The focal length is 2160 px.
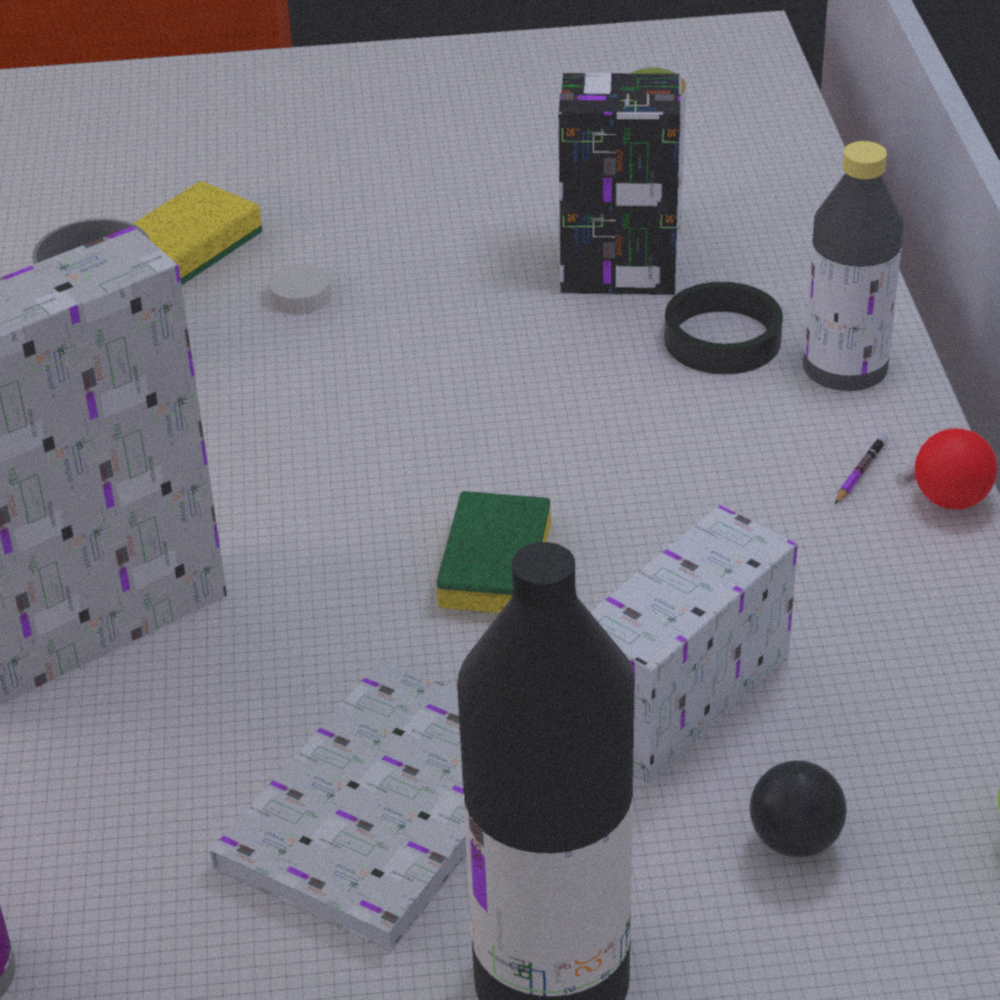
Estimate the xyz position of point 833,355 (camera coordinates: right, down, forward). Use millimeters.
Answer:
(249, -108, 1606)

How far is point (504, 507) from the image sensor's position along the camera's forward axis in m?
1.492

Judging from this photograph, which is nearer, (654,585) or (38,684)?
(654,585)

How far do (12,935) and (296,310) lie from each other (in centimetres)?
63.2

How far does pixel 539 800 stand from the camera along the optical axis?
105.6cm

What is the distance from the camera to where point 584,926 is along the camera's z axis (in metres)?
1.123

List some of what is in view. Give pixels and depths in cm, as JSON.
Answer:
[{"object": "pencil", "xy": [861, 466], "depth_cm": 154.3}]

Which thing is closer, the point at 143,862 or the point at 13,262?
the point at 143,862

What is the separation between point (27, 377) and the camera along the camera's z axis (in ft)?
4.162

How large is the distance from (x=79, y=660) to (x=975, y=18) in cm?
264.5

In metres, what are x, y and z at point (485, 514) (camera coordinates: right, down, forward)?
(-0.010, 0.010, 1.487)

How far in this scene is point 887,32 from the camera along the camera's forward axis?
189.3 centimetres

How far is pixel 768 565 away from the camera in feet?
4.359

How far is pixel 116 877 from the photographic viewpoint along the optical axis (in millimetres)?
1278

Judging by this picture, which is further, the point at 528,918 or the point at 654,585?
the point at 654,585

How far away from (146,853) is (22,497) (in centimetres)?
22.9

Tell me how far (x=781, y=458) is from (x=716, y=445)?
0.160 ft

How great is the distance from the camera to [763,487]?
1.539m
